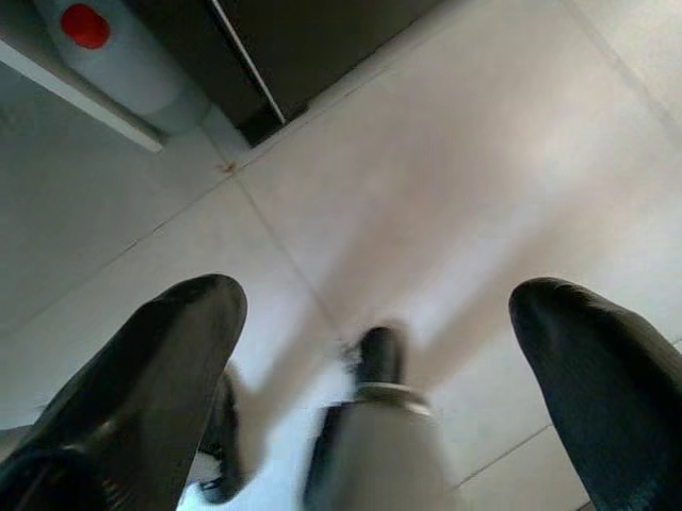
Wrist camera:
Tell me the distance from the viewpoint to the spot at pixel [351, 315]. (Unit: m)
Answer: About 0.65 meters.
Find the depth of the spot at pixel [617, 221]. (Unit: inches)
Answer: The depth is 25 inches.
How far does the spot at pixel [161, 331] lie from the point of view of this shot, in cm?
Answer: The camera is 7 centimeters from the spot at pixel [161, 331].
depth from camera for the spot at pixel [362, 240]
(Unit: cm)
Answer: About 65 centimeters.
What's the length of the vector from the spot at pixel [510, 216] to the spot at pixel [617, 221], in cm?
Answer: Estimated: 15 centimeters.
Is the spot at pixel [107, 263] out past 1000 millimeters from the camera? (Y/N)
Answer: N
